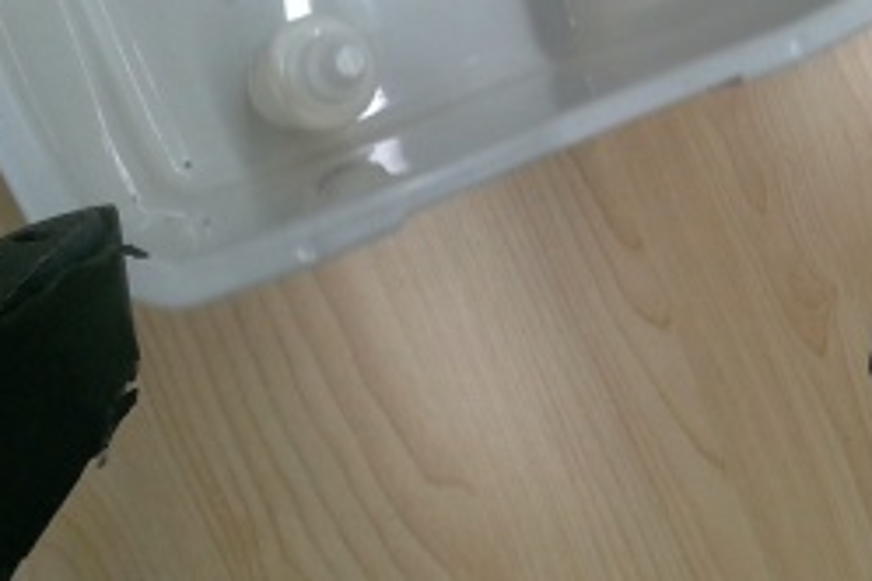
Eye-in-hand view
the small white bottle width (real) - 3.8 cm
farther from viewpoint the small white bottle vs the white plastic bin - The small white bottle
